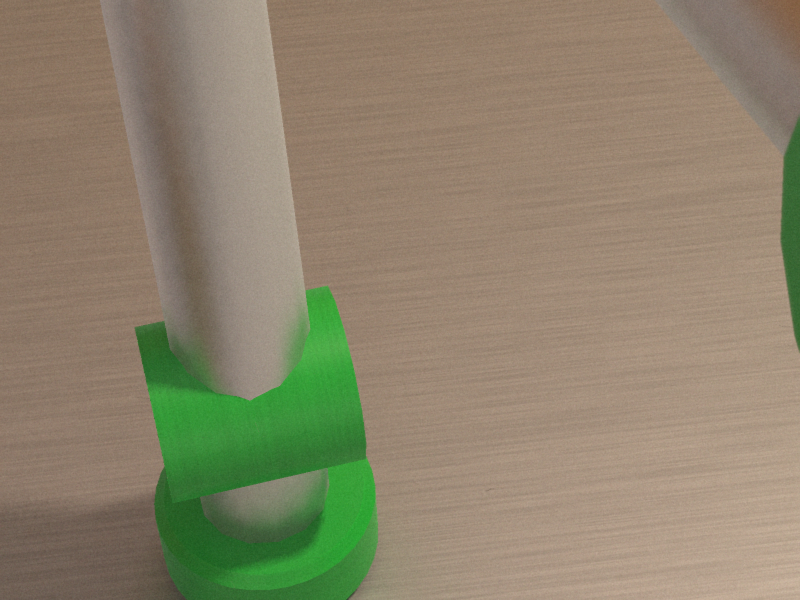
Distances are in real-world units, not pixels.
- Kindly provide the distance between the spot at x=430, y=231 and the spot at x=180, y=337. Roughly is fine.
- Approx. 0.23 metres.
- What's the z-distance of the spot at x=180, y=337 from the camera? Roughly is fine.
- Approx. 0.61 metres.
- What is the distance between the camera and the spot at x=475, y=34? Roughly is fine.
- Approx. 0.90 metres.
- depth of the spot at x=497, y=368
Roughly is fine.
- Approx. 0.77 metres.
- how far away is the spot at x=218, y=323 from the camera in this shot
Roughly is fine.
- Approx. 0.60 metres.
